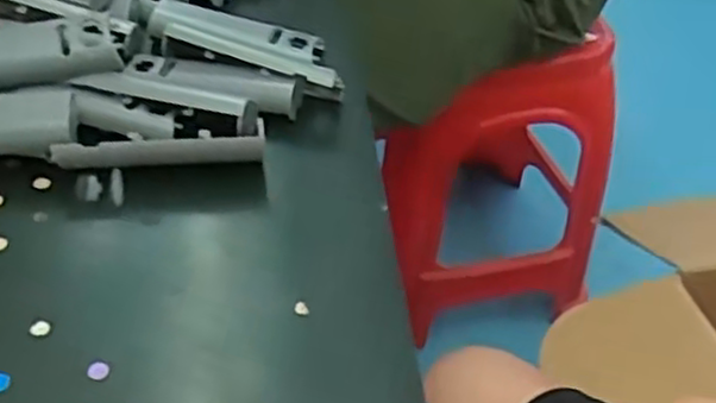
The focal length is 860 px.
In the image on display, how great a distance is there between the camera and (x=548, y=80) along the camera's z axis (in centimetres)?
115.8

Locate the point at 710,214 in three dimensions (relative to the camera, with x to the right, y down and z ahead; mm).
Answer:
(412, 15, 1024)

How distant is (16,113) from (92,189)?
0.176 ft

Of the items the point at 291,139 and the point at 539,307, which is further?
the point at 539,307

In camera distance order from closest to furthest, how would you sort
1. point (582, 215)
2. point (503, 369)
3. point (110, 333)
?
point (110, 333), point (503, 369), point (582, 215)

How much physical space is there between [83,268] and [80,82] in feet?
0.39

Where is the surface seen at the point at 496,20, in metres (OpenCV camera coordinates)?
(0.160, -0.209, 0.996)

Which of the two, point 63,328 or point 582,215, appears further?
point 582,215

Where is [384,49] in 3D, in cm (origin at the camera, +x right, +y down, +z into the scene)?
(3.2, -18.5, 104.5)

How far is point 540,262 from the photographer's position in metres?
1.33

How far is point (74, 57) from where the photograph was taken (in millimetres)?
449

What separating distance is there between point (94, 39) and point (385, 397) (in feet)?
0.83

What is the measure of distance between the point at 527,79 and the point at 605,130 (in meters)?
0.17

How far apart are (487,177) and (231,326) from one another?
1.38 m

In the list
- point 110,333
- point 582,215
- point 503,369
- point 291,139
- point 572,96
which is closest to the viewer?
point 110,333

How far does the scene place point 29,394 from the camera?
336mm

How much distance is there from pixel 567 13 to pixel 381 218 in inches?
27.12

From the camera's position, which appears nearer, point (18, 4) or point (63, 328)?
point (63, 328)

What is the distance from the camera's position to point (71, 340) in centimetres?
35.6

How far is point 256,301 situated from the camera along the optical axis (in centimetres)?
38.2

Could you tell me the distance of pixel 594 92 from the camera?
3.932ft

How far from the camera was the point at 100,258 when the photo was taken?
391 mm

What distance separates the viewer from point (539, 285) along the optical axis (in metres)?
1.38
